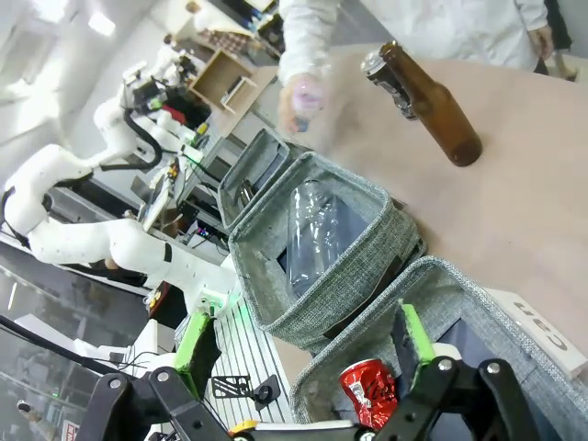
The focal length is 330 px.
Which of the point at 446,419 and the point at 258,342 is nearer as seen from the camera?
the point at 446,419

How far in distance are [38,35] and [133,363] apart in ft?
12.284

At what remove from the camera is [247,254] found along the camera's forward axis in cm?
59.0

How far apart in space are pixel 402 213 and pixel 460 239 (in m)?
0.079

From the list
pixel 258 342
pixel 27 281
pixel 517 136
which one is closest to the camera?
pixel 517 136

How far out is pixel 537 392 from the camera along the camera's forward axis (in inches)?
8.21

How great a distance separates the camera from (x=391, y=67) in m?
0.328

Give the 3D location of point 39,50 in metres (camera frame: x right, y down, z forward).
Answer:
(-2.907, -2.024, 2.580)

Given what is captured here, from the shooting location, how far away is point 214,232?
8.691 ft

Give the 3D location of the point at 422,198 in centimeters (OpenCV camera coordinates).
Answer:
(17.9, -4.1, 44.5)

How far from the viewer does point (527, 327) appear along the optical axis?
20.3cm

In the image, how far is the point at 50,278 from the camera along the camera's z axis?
2971 millimetres

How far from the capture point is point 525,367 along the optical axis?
22.9cm

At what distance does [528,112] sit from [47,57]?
173.22 inches

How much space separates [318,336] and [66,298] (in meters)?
3.758

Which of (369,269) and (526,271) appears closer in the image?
(526,271)

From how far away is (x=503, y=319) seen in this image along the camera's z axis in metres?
0.210
